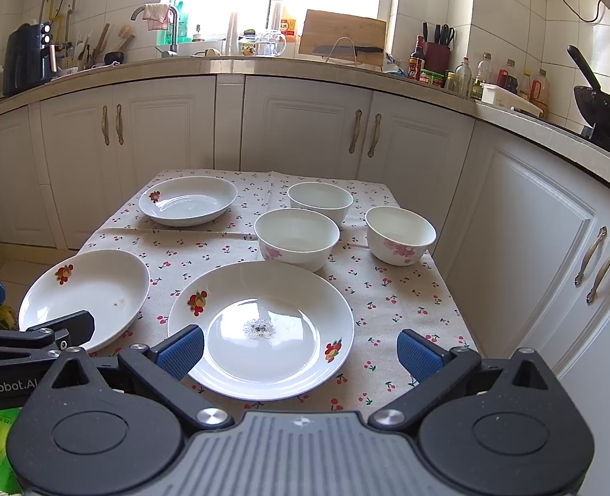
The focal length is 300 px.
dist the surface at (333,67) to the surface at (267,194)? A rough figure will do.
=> 446 millimeters.
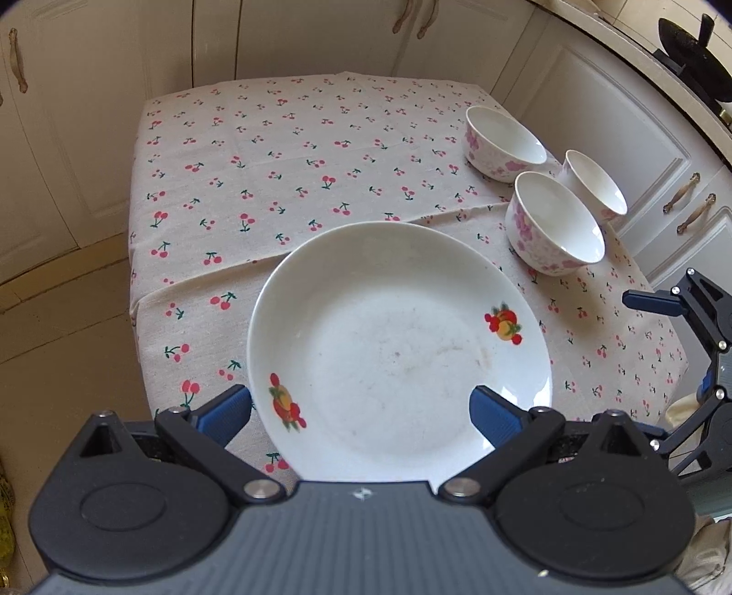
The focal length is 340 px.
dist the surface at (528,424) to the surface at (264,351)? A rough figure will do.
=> 130 millimeters.
